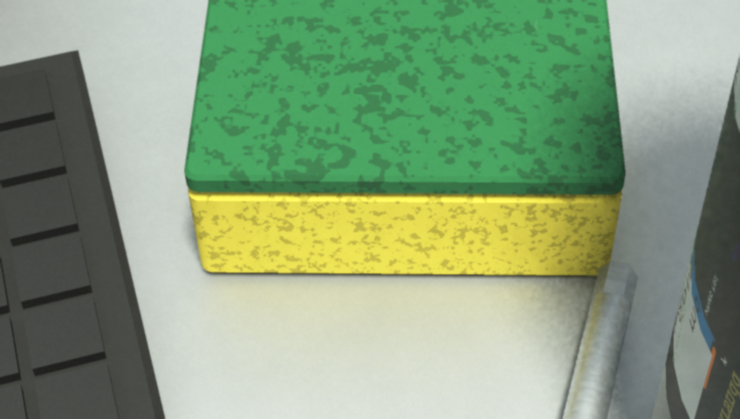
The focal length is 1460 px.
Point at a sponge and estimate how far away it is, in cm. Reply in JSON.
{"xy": [406, 137], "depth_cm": 33.4}
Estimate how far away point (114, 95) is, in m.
0.396
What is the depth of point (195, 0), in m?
0.419
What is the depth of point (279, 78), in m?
0.347
